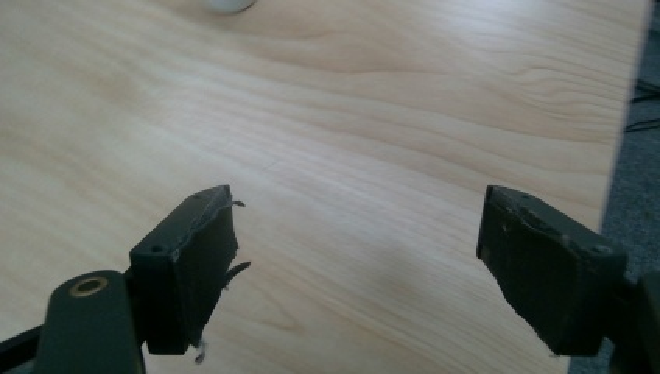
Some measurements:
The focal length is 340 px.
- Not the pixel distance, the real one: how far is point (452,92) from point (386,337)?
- 0.113 meters
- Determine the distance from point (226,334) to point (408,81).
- 0.135 meters
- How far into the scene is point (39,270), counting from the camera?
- 0.130 meters
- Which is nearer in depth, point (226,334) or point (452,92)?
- Point (226,334)
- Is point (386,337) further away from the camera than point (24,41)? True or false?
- False
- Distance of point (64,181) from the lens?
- 0.141 meters
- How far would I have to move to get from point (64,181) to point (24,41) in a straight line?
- 0.077 meters
